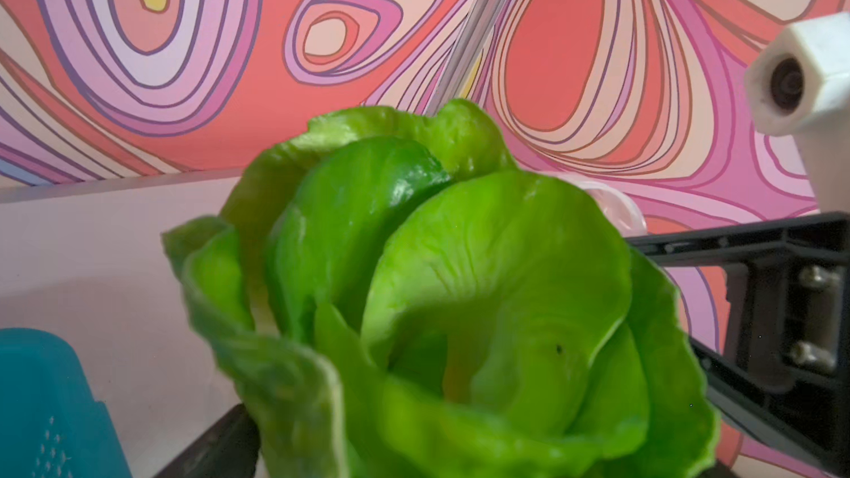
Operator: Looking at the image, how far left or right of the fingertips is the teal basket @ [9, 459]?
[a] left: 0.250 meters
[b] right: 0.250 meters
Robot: [a] left: 0.250 meters
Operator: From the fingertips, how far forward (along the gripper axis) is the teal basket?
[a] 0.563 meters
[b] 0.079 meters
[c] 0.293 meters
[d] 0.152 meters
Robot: [b] 0.079 meters
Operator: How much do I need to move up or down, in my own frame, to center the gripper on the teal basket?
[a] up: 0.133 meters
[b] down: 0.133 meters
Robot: [b] down: 0.133 meters
